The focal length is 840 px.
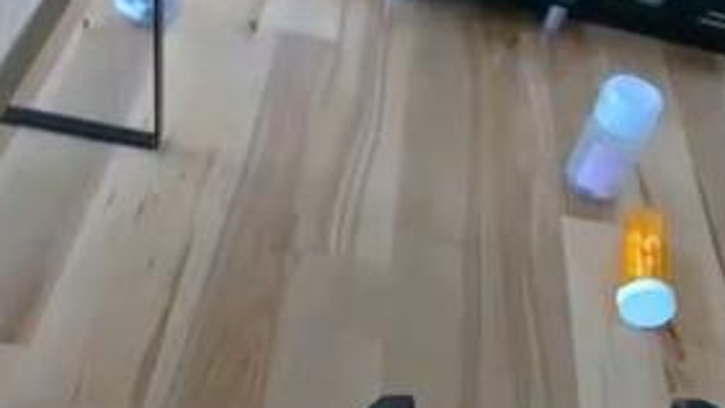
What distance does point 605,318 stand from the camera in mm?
384

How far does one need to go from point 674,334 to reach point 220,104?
0.257 m

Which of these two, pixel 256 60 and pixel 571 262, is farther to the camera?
pixel 256 60

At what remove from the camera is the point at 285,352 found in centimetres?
34.5

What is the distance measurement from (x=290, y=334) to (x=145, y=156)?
0.398 feet

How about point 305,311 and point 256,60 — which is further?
point 256,60

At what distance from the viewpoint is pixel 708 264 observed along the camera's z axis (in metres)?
0.422

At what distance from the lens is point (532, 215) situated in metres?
0.427

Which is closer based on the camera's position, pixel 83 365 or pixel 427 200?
pixel 83 365

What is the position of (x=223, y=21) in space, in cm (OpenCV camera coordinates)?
(-7.6, -10.1, 50.3)

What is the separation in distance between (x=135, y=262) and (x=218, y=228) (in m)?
0.040

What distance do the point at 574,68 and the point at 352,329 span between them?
26.6 centimetres

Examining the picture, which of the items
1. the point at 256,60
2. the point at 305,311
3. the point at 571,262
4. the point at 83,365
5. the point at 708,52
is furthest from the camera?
the point at 708,52

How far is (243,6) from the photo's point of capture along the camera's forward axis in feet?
1.703

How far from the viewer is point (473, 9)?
0.562m

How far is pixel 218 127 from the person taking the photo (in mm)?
438

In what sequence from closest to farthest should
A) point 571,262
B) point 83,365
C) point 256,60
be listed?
1. point 83,365
2. point 571,262
3. point 256,60

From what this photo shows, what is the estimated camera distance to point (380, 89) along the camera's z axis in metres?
0.484

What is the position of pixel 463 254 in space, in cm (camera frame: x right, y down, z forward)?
(4.9, 2.5, 40.1)

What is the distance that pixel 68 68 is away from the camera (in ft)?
1.483

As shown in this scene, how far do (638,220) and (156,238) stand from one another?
233mm

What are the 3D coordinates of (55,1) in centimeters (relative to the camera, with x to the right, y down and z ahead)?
(-8.3, -5.5, 25.0)

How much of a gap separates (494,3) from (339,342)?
1.008ft
